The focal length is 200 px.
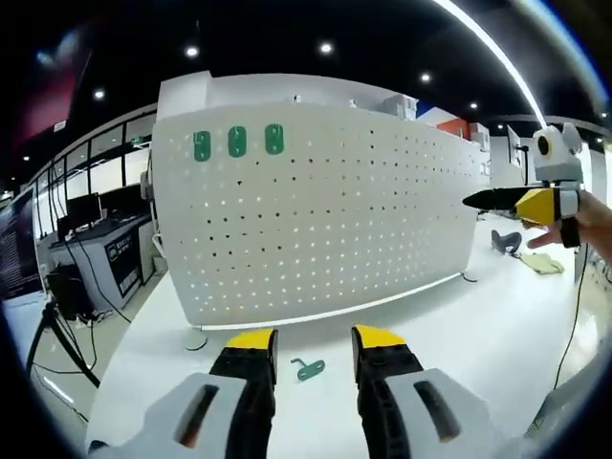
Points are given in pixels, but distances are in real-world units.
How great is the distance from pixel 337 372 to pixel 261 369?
9.30 inches

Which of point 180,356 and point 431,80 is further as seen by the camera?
point 431,80

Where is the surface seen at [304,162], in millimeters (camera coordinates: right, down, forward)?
(-10, -104, 279)

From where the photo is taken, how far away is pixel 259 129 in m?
0.249

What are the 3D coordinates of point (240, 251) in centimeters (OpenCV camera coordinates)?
(-10.7, 2.7, 29.3)

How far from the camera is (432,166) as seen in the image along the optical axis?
33.7cm

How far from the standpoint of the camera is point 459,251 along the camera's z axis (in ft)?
1.427

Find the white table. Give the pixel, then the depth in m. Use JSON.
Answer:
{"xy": [422, 335], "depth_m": 0.286}

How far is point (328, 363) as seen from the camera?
0.257m

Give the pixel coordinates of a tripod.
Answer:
(57, 335)

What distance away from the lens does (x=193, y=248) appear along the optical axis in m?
0.272

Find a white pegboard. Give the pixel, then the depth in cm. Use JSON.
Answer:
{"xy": [316, 210], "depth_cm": 30.5}

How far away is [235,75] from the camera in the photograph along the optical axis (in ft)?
6.667

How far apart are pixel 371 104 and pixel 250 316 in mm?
3323

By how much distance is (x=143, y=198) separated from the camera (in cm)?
175.9

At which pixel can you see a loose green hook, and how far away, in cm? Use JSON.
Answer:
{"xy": [308, 367], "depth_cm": 23.1}

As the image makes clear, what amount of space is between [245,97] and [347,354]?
293.5 centimetres

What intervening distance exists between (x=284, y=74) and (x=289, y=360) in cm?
315.1

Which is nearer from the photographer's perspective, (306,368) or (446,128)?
(306,368)

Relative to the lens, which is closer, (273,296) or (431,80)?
(273,296)

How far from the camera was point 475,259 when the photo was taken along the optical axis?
539mm
